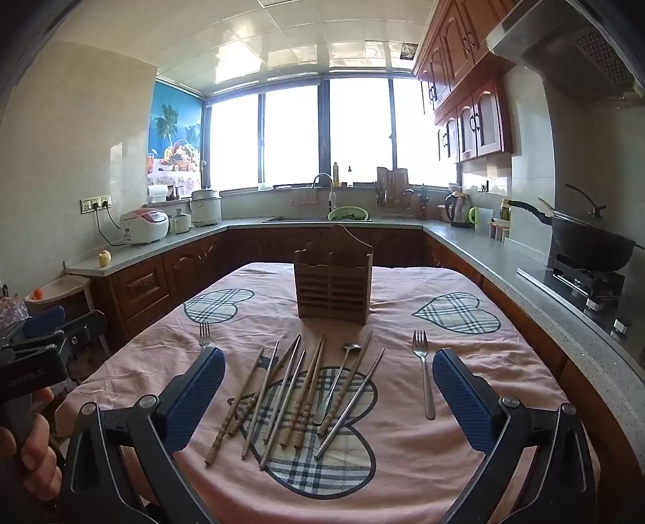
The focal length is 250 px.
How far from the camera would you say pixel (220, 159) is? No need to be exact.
Roughly 2.2 m.
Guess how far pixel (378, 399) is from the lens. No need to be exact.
Roughly 0.3 m.
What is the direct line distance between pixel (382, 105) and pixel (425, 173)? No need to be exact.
Roughly 0.8 m.
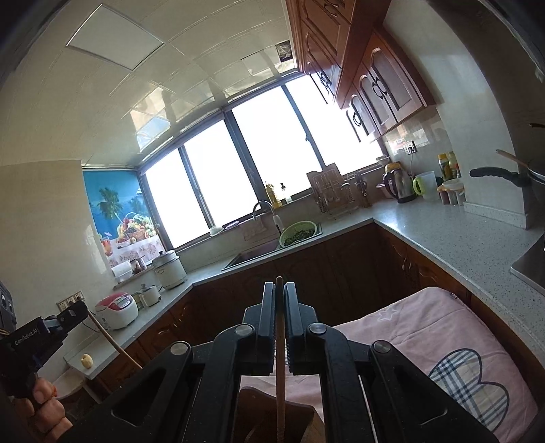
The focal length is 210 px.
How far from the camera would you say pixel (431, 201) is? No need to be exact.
Roughly 0.9 m.
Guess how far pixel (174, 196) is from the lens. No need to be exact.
Roughly 2.1 m.
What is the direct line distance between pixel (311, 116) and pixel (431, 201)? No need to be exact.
Roughly 1.4 m.
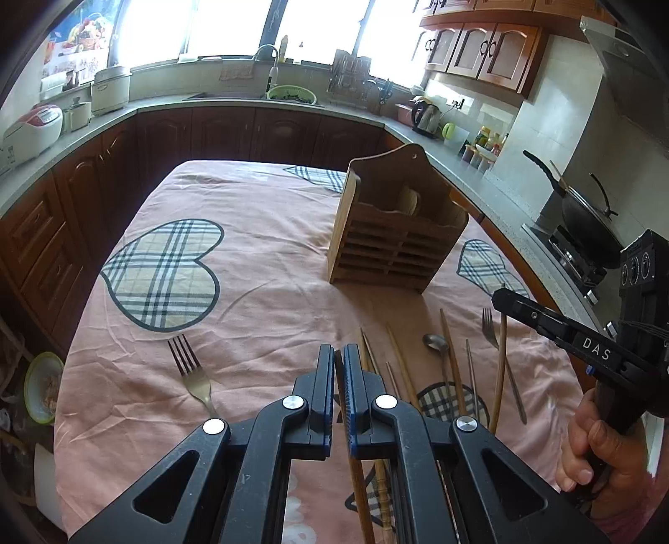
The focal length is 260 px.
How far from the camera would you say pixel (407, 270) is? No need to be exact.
Roughly 0.4 m.
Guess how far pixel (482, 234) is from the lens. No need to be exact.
Roughly 0.6 m.
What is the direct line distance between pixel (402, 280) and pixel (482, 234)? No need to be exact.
Roughly 0.4 m.
